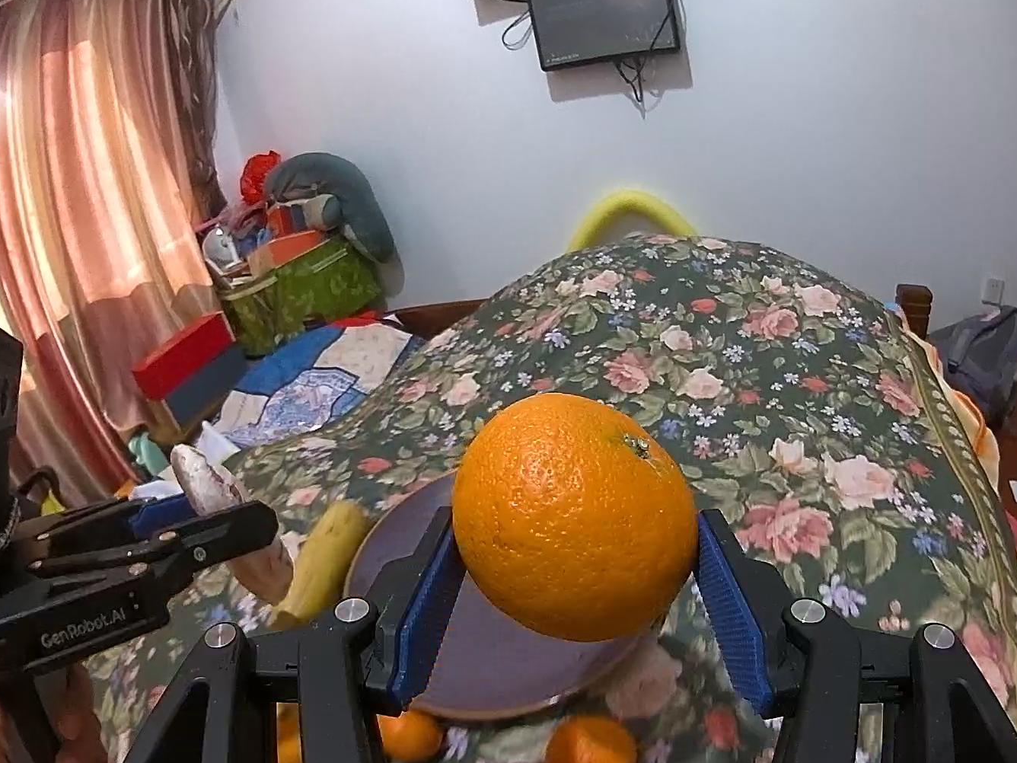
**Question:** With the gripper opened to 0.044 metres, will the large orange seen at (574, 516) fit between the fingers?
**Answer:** No

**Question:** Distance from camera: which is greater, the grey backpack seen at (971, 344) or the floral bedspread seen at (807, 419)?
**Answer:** The grey backpack

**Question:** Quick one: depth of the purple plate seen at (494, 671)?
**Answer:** 0.207 metres

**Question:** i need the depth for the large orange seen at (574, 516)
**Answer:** 0.091 metres

